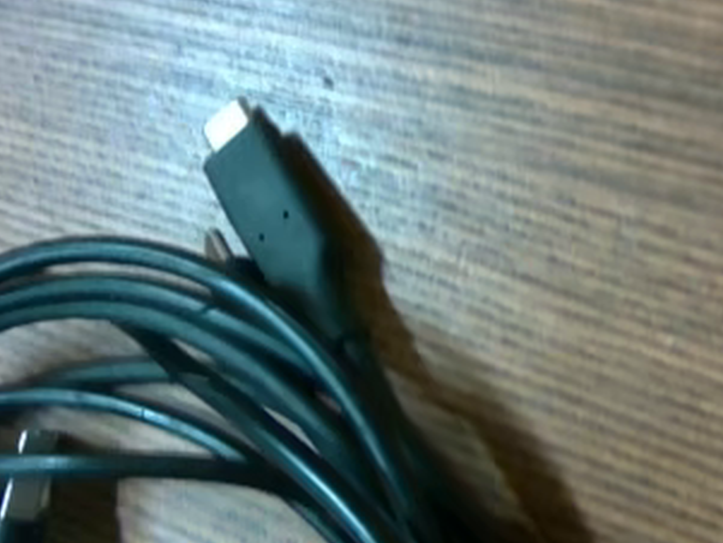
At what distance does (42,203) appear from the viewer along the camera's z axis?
138mm

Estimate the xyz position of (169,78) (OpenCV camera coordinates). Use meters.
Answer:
(-0.029, -0.030, 0.130)

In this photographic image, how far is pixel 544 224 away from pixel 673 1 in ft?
0.11

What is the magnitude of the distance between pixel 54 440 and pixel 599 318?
0.09 metres

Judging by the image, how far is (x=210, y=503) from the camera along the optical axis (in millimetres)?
119

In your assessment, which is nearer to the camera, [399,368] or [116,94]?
[399,368]

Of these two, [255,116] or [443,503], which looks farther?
[255,116]

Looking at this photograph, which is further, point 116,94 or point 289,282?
point 116,94

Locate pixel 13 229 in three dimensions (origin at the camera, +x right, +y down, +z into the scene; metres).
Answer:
(-0.057, -0.007, 0.140)

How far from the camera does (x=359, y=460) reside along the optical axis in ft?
0.32

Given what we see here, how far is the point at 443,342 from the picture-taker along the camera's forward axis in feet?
0.35

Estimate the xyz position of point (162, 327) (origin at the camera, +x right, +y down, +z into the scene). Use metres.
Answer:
(-0.026, 0.008, 0.111)

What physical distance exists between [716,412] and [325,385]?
0.158 ft

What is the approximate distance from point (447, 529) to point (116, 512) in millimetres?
57

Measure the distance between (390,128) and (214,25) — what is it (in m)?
0.04

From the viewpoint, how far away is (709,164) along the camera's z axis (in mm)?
93

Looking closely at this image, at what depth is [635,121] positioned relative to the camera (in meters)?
0.10

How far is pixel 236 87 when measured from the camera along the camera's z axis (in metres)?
0.12

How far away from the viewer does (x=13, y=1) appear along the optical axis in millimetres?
146

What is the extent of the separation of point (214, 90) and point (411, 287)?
4.5 cm

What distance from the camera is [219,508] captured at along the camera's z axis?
0.387 ft
